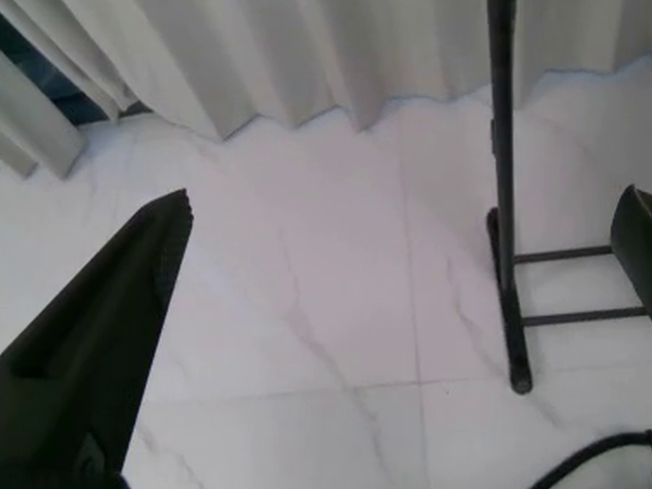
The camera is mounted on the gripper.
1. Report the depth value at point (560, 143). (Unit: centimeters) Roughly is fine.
It's about 131cm away.
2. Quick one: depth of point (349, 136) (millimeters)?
Roughly 1481mm.
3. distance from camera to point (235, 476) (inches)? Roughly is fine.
44in, roughly.
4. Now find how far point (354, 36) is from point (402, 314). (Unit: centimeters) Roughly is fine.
~67cm
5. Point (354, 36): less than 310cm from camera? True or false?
True.
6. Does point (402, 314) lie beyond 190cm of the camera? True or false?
False.
